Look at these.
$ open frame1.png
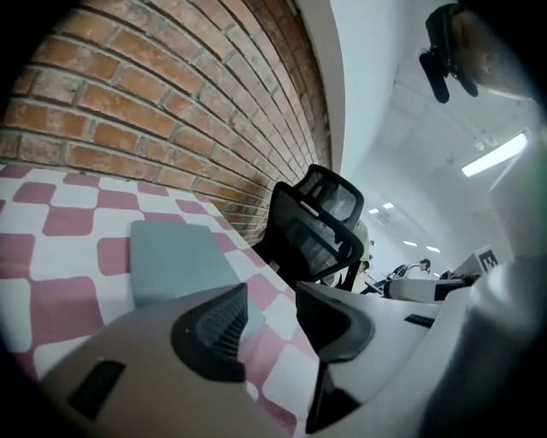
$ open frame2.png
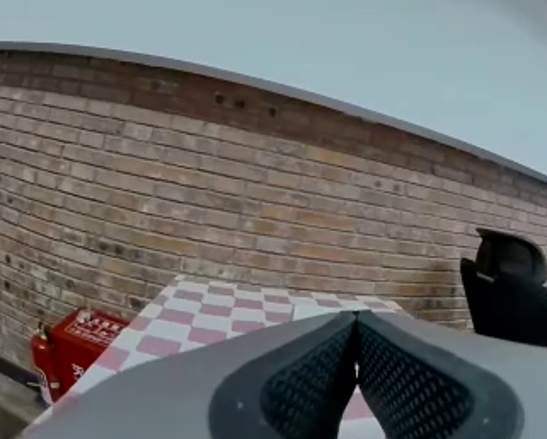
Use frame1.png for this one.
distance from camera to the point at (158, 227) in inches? 7.3 in
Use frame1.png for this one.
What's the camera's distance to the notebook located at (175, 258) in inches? 6.6 in
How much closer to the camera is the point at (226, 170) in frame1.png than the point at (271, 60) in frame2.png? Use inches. 12.0 in
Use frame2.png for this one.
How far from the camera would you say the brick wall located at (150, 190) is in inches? 35.3 in
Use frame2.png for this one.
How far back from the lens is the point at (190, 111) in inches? 34.4 in
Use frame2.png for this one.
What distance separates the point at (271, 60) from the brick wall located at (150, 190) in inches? 23.1 in
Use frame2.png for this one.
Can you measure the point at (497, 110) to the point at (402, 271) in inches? 32.5 in
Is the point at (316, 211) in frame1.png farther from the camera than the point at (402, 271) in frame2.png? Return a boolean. false
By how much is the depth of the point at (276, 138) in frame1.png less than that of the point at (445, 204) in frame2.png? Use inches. 17.2 in
